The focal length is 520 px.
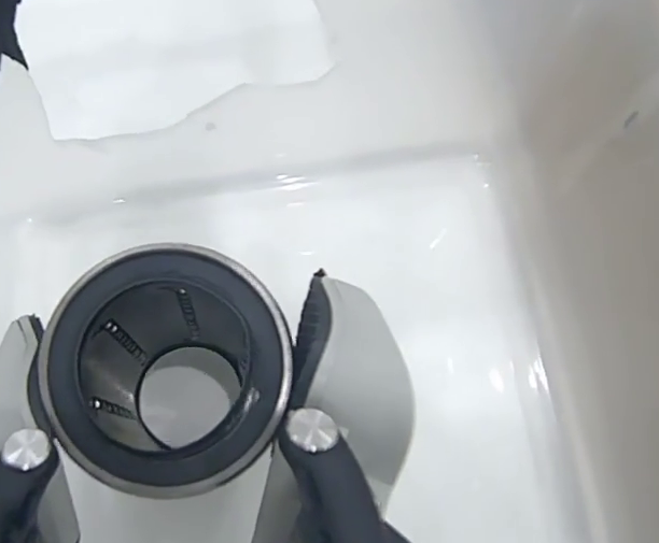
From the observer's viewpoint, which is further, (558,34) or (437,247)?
(437,247)

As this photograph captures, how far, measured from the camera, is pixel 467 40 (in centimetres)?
14.7

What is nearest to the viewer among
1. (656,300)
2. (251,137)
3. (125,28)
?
(125,28)

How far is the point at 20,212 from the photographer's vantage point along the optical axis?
0.170 meters

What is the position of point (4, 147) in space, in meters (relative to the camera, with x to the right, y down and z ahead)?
(-0.096, -0.039, 0.138)

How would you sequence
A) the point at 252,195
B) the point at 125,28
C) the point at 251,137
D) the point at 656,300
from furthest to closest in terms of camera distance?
the point at 252,195 > the point at 251,137 > the point at 656,300 > the point at 125,28

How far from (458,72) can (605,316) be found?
0.077 m

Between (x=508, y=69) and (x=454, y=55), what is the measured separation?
0.020m

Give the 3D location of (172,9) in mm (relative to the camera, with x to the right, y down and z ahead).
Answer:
(-34, -59, 113)

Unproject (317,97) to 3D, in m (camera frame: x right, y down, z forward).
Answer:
(-0.005, -0.050, 0.154)

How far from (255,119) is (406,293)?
0.243 ft

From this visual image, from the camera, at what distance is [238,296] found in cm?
10.9

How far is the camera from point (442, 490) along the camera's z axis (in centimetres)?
16.3

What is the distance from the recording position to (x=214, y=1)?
114 millimetres

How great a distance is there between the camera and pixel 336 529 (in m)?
0.073

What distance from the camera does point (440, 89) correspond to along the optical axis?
0.540 ft

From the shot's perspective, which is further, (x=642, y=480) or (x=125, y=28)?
(x=642, y=480)

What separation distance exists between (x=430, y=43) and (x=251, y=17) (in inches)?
1.91

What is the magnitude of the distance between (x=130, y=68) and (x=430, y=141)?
105 millimetres

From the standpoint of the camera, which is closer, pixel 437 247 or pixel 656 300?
pixel 656 300

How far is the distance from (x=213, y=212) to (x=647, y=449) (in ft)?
0.467

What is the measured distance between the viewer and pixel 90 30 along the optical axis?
0.364 feet

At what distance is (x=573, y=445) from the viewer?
169mm
